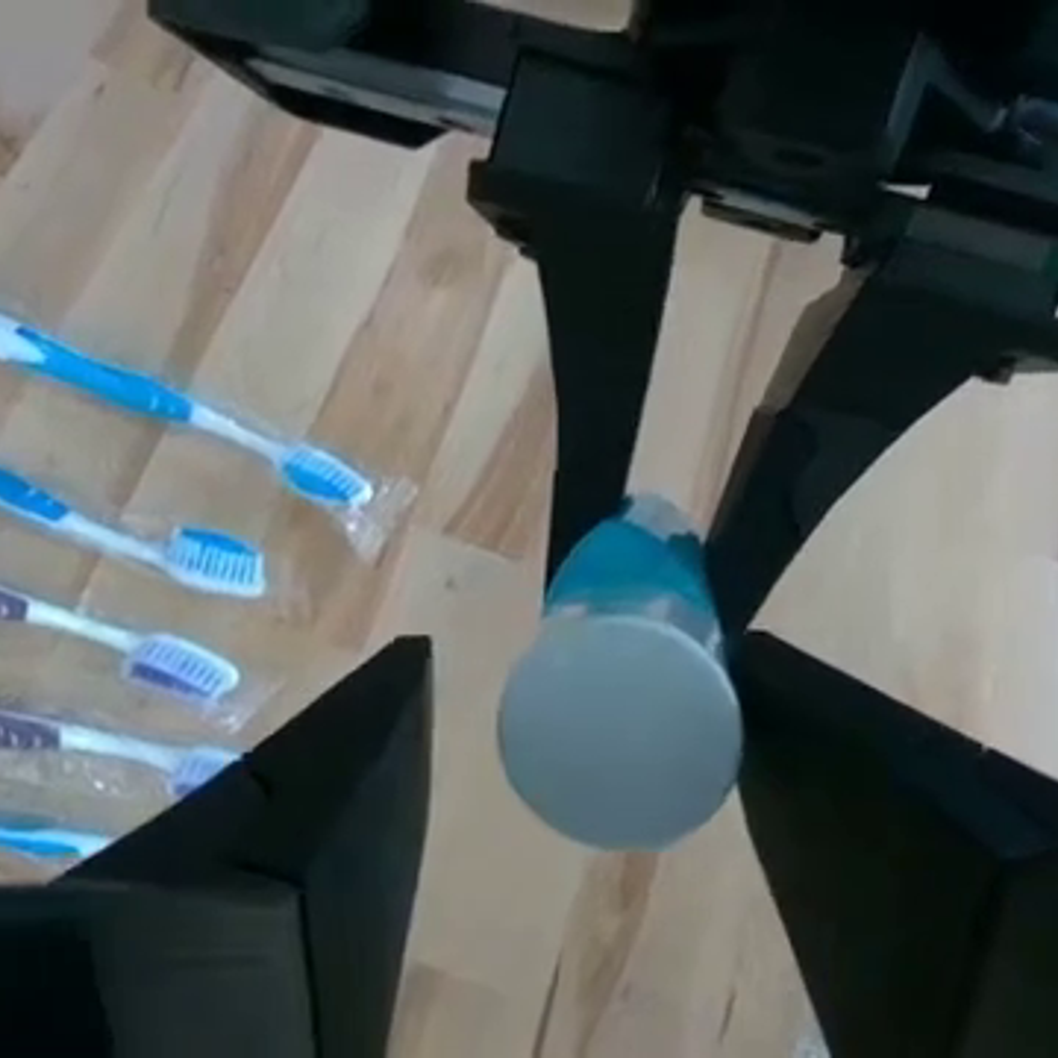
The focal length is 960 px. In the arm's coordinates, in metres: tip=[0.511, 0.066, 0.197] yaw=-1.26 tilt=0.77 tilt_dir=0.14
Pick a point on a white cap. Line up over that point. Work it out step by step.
White cap: at (618, 709)
Going straight down, the gripper lands at: (598, 684)
Gap right in the image ≈ -0.002 m
Gap up in the image ≈ -0.006 m
Image right, in the arm's axes = (cos(yaw), sin(yaw)) = (cos(-1.26), sin(-1.26)) = (0.306, -0.952)
Image up, in the arm's axes = (-sin(yaw), cos(yaw)) = (0.952, 0.306)
Move = gap right × image right + gap up × image up = -0.002 × (0.306, -0.952) + (-0.006) × (0.952, 0.306) = (-0.006, 0.000) m
Goal = tip + move = (0.511, 0.066) + (-0.006, 0.000) = (0.505, 0.066) m
Length of the move = √((-0.006)² + 0.000²) = 0.006 m
Lined up before the move (within 0.02 m)? 0.006 < 0.02, so yes
